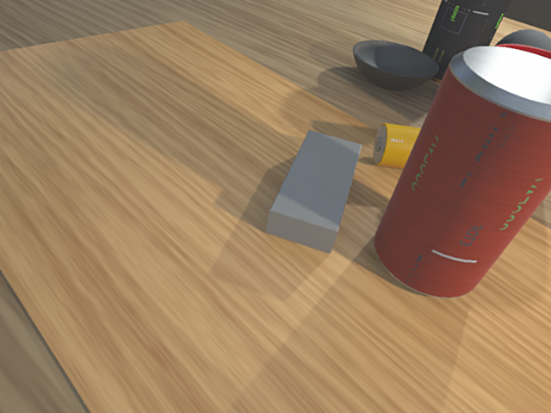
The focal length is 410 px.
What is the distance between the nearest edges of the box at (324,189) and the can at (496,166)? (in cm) About 2.4 cm
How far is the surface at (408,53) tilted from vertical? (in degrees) About 28°
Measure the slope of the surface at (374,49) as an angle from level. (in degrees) About 60°
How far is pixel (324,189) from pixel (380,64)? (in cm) About 27.4 cm
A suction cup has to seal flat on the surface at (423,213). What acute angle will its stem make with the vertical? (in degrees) About 90°
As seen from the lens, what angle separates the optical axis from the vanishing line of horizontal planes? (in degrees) About 42°
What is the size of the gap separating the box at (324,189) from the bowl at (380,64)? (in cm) About 13.4 cm
